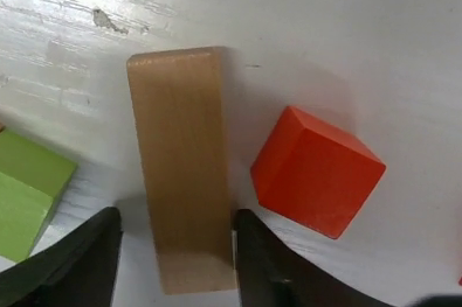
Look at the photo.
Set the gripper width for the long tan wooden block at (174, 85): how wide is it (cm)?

2.3 centimetres.

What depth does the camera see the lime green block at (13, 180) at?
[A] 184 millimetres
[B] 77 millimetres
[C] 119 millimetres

[C] 119 millimetres

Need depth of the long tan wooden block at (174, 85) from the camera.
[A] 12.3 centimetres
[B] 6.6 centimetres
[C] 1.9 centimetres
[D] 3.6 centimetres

[A] 12.3 centimetres

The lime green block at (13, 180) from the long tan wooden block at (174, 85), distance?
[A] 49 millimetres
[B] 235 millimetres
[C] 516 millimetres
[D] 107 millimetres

[A] 49 millimetres

